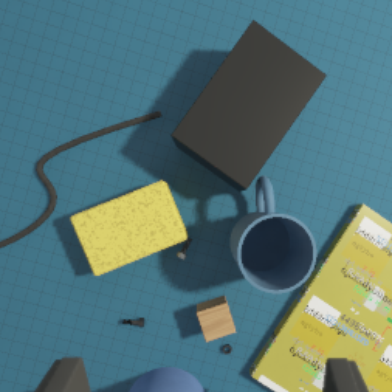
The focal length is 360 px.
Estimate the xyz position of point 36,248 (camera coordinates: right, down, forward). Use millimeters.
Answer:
(-172, 58, 415)

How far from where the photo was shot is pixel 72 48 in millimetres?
418

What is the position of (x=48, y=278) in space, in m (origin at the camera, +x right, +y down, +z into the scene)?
(-0.160, 0.091, 0.414)

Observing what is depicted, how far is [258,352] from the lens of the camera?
406mm

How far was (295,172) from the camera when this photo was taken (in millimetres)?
409

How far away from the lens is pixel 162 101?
41.5cm

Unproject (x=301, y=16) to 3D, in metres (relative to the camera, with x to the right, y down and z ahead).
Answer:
(0.121, -0.204, 0.413)

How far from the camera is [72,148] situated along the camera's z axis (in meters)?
0.416

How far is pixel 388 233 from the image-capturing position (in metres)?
0.389

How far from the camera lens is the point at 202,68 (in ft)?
1.359

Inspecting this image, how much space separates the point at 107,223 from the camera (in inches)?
14.95

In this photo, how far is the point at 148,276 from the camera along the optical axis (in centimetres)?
41.1
